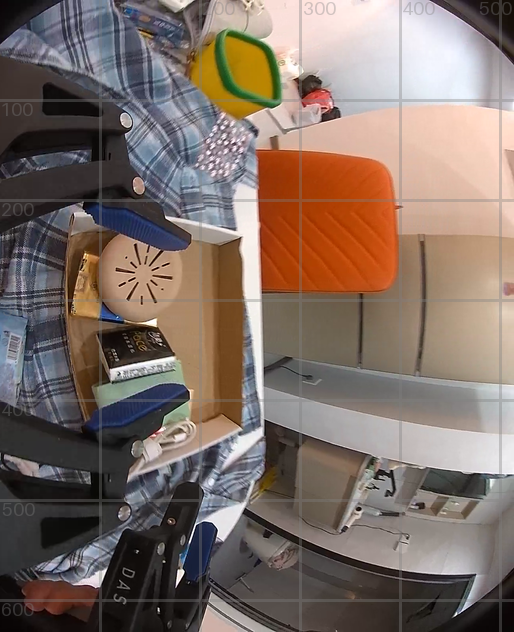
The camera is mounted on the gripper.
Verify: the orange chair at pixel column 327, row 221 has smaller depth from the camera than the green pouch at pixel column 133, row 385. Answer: Nope.
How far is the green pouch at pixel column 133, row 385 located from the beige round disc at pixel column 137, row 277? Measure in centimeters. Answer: 9.6
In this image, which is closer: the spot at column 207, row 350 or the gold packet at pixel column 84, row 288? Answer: gold packet at pixel column 84, row 288
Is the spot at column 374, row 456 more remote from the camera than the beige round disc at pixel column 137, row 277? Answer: Yep.
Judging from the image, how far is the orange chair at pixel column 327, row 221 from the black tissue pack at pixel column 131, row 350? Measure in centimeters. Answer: 45.7
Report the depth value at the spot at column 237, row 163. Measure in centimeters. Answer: 28.7
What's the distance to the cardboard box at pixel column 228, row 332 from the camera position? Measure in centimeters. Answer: 29.0
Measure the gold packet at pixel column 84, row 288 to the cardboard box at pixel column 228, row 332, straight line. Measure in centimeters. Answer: 17.2
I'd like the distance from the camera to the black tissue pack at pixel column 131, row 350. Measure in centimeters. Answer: 18.9
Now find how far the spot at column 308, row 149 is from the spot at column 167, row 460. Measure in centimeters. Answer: 177.7
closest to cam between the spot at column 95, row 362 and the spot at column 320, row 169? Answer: spot at column 95, row 362
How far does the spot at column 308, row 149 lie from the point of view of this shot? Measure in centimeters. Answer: 134.0
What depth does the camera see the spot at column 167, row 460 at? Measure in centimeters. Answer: 21.2
